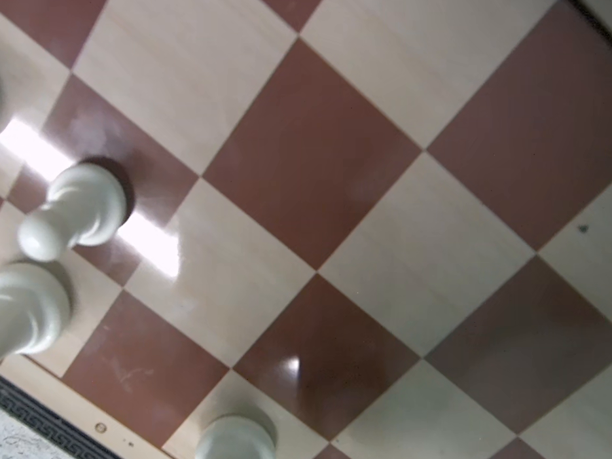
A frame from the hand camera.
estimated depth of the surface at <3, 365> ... 3.9 inches
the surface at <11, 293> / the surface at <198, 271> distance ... 1.6 inches
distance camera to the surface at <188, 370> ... 4.0 inches
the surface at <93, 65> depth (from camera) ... 3.2 inches
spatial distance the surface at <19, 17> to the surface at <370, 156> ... 2.8 inches
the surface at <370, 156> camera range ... 3.5 inches
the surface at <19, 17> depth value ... 3.0 inches
